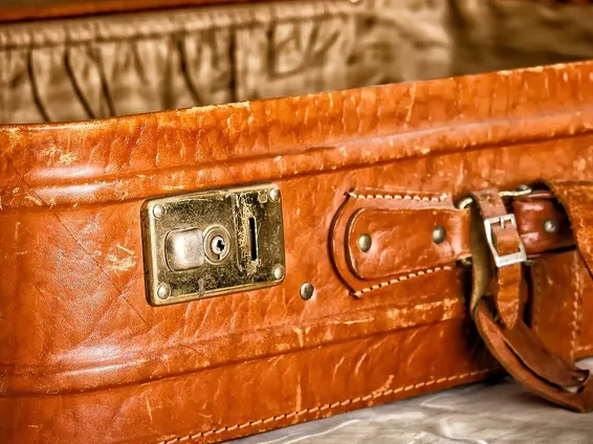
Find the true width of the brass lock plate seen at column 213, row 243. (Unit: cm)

Roughly 5.7 cm.

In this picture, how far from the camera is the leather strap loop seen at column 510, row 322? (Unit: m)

I'd say 0.872 m.

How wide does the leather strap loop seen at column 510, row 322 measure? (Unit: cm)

About 2.4 cm across.

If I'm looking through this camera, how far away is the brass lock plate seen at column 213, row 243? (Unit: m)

Close to 0.814 m.

